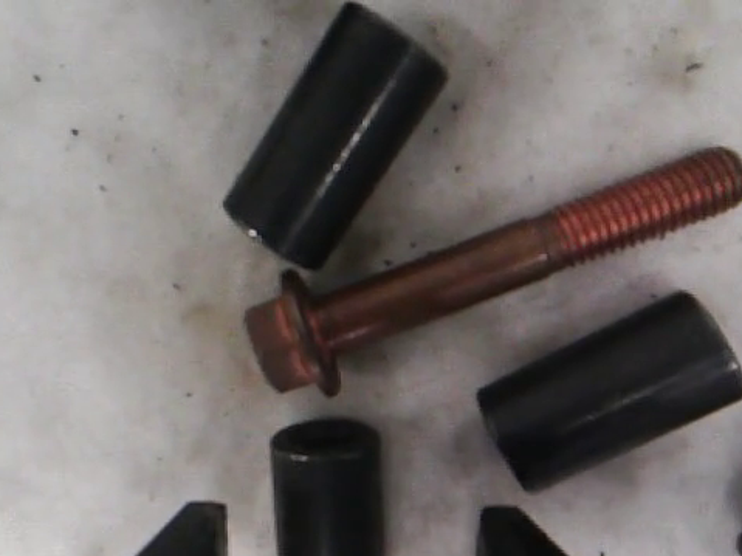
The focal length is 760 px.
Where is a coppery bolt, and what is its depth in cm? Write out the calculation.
Pixel: (493, 271)
Opposite edges: (254, 349), (723, 212)
Size in pixels = sqrt((723 - 254)^2 + (349 - 212)^2) = 489 px
True size: about 7.1 cm
Depth = focal length * true size / size in pixels = 760 * 7.1 / 489 = 11.0 cm
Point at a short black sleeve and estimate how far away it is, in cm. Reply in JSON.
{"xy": [326, 535], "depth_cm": 11.9}
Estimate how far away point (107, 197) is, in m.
0.124
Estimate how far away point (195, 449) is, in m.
0.133
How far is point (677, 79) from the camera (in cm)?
11.1
